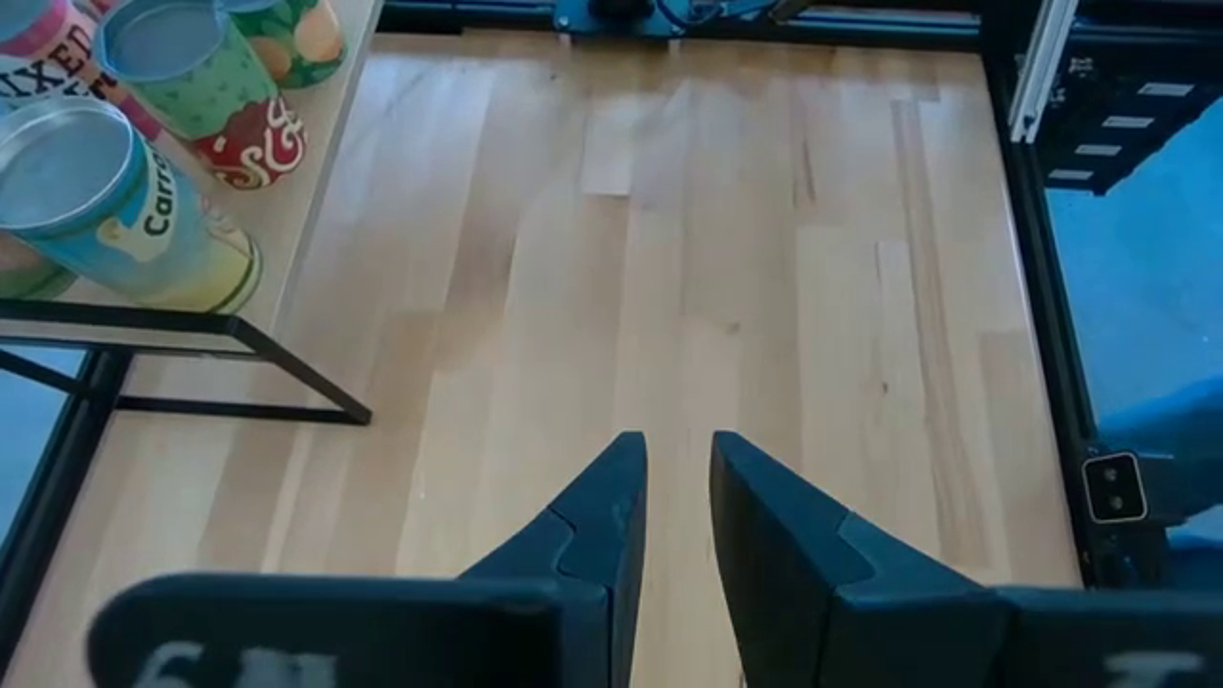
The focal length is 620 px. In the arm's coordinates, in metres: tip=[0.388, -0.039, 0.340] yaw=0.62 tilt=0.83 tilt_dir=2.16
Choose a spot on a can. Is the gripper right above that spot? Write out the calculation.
Can: at (104, 207)
Spot straight below the gripper: (622, 614)
Gap right in the image: about -0.218 m
Gap up in the image: about 0.135 m
Image right, in the arm's axes = (cos(yaw), sin(yaw)) = (cos(0.62), sin(0.62)) = (0.814, 0.581)
Image up, in the arm's axes = (-sin(yaw), cos(yaw)) = (-0.581, 0.814)
Move = gap right * image right + gap up * image up = -0.218 * (0.814, 0.581) + 0.135 * (-0.581, 0.814) = (-0.256, -0.017) m
Goal = tip + move = (0.388, -0.039) + (-0.256, -0.017) = (0.132, -0.056) m
Length of the move = sqrt((-0.256)^2 + (-0.017)^2) = 0.257 m
Lined up (within 0.02 m)? 0.257 >= 0.02, so no
